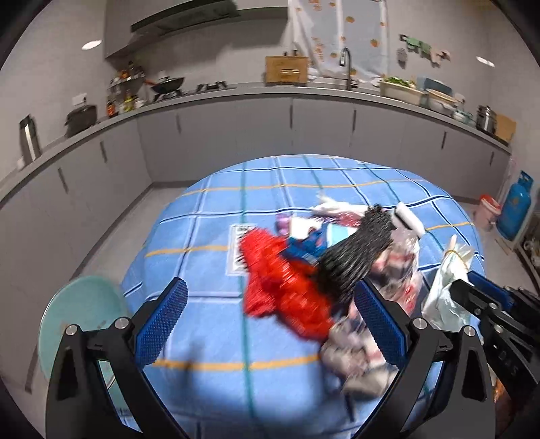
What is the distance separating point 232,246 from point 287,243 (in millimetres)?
111

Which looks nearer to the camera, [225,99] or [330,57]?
[225,99]

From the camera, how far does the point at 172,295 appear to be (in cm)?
9.2

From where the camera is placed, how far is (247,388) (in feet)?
0.419

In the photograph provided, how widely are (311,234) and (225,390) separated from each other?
159 millimetres

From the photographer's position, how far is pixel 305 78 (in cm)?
144.0

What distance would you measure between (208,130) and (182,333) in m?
1.461

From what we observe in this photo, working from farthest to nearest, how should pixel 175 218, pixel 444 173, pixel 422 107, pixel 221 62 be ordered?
pixel 221 62, pixel 444 173, pixel 422 107, pixel 175 218

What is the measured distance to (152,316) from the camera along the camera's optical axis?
7.2cm

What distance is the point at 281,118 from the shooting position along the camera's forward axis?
4.154ft

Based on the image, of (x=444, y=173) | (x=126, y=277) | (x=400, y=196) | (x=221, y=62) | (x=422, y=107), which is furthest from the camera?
(x=221, y=62)

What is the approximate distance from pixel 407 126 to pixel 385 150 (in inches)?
10.56

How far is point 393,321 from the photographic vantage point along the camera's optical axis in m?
0.068

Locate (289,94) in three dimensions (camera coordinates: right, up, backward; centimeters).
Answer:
(12.0, 82.5, -115.9)

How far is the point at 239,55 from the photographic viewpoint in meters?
1.413

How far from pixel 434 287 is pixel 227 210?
30.6 cm

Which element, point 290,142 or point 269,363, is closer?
point 269,363

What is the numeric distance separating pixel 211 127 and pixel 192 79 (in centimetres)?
78.9

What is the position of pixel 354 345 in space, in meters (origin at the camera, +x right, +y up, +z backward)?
(0.064, -0.094, -0.129)

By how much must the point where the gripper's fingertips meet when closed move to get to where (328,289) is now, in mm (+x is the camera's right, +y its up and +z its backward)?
(45, -17, -19)

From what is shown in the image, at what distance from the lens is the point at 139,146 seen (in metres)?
1.403

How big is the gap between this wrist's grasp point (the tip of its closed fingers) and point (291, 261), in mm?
45

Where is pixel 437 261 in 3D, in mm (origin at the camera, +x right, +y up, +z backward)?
(249, -59, -232)

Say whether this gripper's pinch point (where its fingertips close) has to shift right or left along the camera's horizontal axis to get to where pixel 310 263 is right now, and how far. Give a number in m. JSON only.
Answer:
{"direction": "right", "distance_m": 0.033}

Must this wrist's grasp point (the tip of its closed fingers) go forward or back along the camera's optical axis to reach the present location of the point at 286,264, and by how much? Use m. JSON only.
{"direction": "forward", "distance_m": 0.042}

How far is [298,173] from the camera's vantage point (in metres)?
0.447

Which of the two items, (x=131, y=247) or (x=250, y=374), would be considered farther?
(x=131, y=247)
